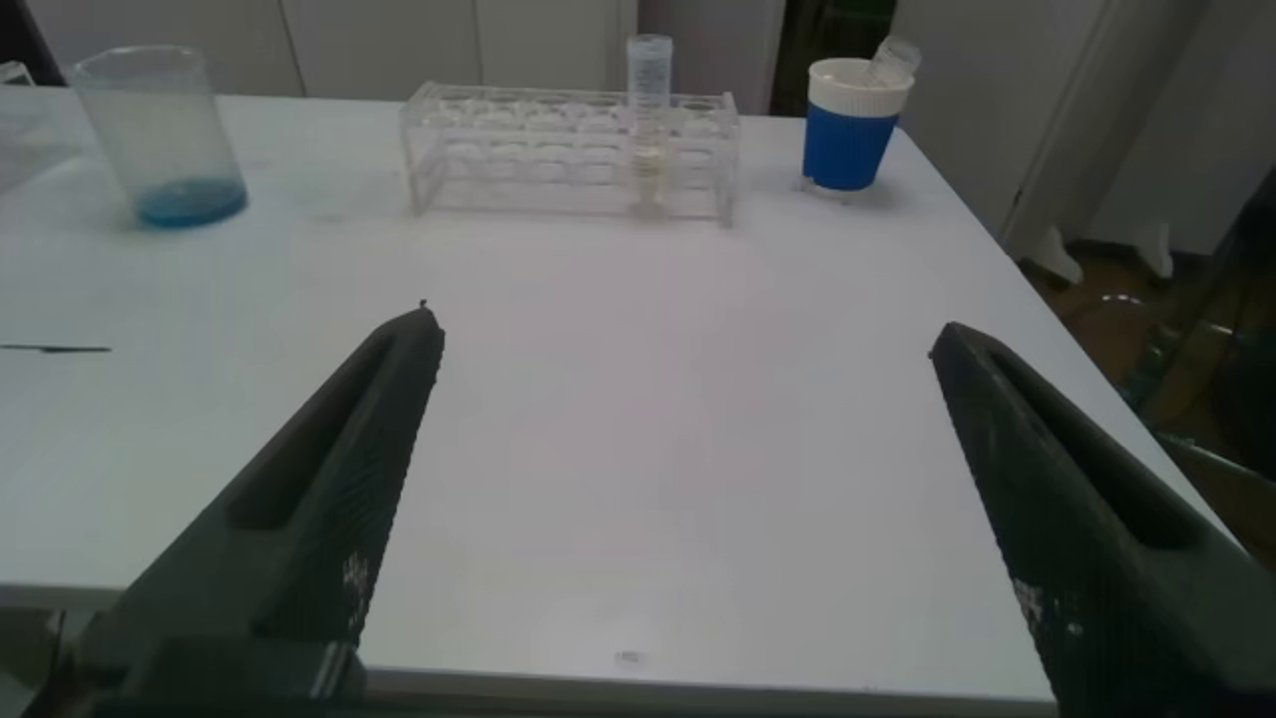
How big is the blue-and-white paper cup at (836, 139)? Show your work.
Real size ≈ 10.2 cm
Endpoints: (819, 186), (867, 60)
Size in the image = √((867 - 819)² + (186 - 60)²) = 135 px
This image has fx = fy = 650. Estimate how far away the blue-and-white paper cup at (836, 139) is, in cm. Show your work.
Distance = focal length · real size / size in the image = 650 · 10.2 / 135 = 49.1 cm
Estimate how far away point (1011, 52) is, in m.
1.375
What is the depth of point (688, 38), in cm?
119.2
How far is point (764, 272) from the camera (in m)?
0.435
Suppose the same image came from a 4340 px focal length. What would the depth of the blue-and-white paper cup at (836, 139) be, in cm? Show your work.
Distance = focal length · real size / size in the image = 4340 · 10.2 / 135 = 327.9 cm
